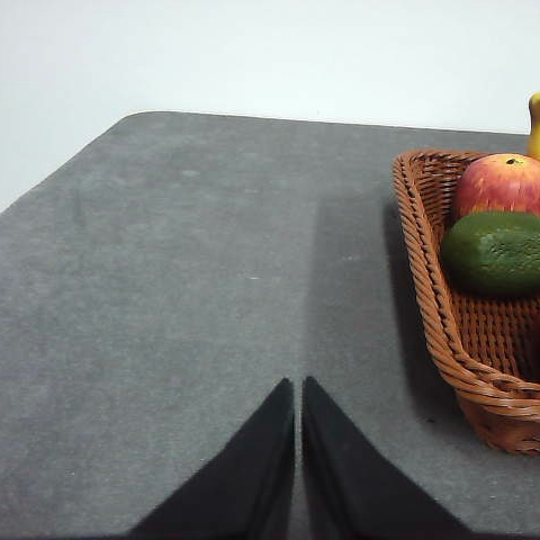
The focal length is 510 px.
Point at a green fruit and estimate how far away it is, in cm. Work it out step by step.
Pixel: (496, 253)
Endpoints: (505, 212), (505, 296)
Size in the image = 296 - 212 = 84 px
Real size: about 5.5 cm
Distance = focal length * real size / size in the image = 510 * 5.5 / 84 = 33.4 cm
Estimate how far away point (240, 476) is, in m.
0.080
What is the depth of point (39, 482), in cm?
22.7
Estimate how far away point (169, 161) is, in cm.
55.7
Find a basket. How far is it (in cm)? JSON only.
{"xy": [478, 336], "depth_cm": 31.3}
